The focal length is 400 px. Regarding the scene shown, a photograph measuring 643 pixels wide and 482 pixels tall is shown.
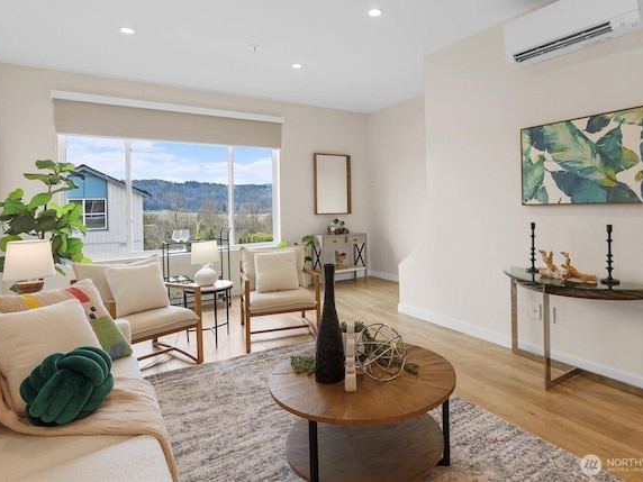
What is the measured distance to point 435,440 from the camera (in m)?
1.90

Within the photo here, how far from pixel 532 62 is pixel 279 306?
2.84 metres

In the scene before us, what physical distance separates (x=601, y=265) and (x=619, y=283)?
0.25 m

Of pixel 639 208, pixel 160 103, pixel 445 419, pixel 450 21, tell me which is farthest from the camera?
pixel 160 103

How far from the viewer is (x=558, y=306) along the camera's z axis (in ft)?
10.0

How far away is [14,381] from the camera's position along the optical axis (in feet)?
4.94

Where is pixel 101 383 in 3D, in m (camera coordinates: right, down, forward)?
(-0.84, 0.54, 1.54)

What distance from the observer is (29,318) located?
1.65 m

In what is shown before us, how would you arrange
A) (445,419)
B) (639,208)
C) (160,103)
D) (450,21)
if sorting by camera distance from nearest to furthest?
(445,419), (639,208), (450,21), (160,103)

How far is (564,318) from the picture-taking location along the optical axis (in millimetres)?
3016

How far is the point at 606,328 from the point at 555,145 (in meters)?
1.36

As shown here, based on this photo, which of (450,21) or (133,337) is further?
(450,21)

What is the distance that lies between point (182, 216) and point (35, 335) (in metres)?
3.97

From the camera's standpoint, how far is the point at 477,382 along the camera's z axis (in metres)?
2.80

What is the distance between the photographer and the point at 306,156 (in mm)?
6187

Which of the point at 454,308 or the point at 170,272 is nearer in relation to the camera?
the point at 454,308

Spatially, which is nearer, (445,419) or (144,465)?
(144,465)

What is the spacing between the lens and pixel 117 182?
16.4 ft

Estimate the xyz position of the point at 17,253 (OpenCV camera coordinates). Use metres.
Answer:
(-2.06, 0.08, 2.74)

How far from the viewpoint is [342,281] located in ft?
21.6

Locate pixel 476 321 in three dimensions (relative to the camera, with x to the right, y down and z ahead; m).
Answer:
(1.45, 0.76, 3.74)

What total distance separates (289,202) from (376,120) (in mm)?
2059

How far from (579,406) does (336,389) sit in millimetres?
1686
